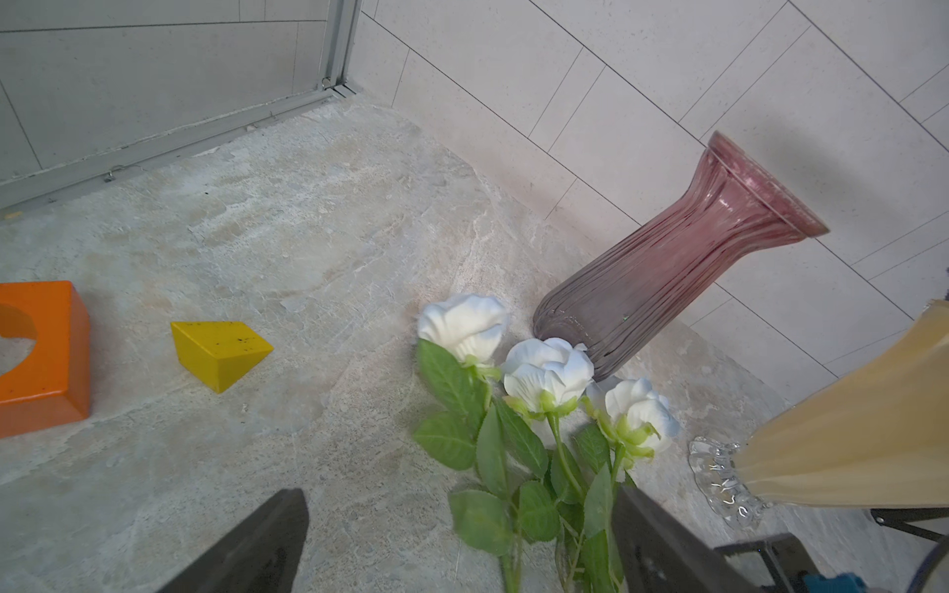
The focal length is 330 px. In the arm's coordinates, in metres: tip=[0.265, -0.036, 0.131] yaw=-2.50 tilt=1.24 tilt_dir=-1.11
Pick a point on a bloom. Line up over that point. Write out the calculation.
Bloom: pixel (466, 322)
Going straight down, the gripper lands at: (355, 555)
Error right in the image: about 0.039 m
Error up in the image: about 0.124 m
Image right, in the arm's axes = (cos(yaw), sin(yaw)) = (cos(-2.50), sin(-2.50)) = (-0.801, -0.598)
Image up, in the arm's axes = (-sin(yaw), cos(yaw)) = (0.598, -0.801)
Move = error right * image right + error up * image up = 0.039 * (-0.801, -0.598) + 0.124 * (0.598, -0.801) = (0.043, -0.123) m
New position = tip + move = (0.265, -0.036) + (0.043, -0.123) = (0.308, -0.159) m
Distance to move = sqrt(0.043^2 + (-0.123)^2) = 0.130 m
Lined up already (within 0.02 m)? 0.130 >= 0.02, so no
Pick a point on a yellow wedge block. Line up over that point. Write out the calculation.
Yellow wedge block: pixel (222, 349)
Going straight down, the gripper lands at: (355, 555)
Error right in the image: about -0.093 m
Error up in the image: about 0.076 m
Image right, in the arm's axes = (cos(yaw), sin(yaw)) = (cos(-2.50), sin(-2.50)) = (-0.801, -0.598)
Image up, in the arm's axes = (-sin(yaw), cos(yaw)) = (0.598, -0.801)
Move = error right * image right + error up * image up = -0.093 * (-0.801, -0.598) + 0.076 * (0.598, -0.801) = (0.120, -0.005) m
New position = tip + move = (0.265, -0.036) + (0.120, -0.005) = (0.385, -0.041) m
Distance to move = sqrt(0.120^2 + (-0.005)^2) = 0.120 m
Lined up already (within 0.02 m)? 0.120 >= 0.02, so no
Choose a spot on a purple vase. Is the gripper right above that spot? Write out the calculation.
Purple vase: pixel (736, 215)
Going straight down, the gripper lands at: (355, 555)
Error right in the image: about 0.184 m
Error up in the image: about 0.175 m
Image right, in the arm's axes = (cos(yaw), sin(yaw)) = (cos(-2.50), sin(-2.50)) = (-0.801, -0.598)
Image up, in the arm's axes = (-sin(yaw), cos(yaw)) = (0.598, -0.801)
Move = error right * image right + error up * image up = 0.184 * (-0.801, -0.598) + 0.175 * (0.598, -0.801) = (-0.043, -0.250) m
New position = tip + move = (0.265, -0.036) + (-0.043, -0.250) = (0.222, -0.286) m
Distance to move = sqrt((-0.043)^2 + (-0.250)^2) = 0.254 m
Lined up (within 0.02 m)? 0.254 >= 0.02, so no
